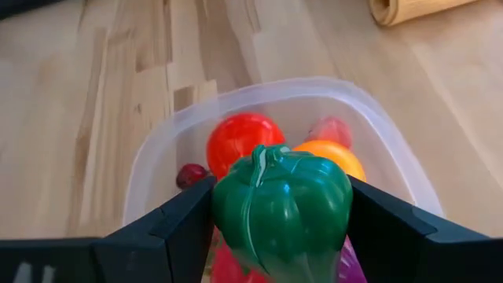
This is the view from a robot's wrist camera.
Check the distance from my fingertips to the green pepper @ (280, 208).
Around 1.3 inches to the green pepper @ (280, 208).
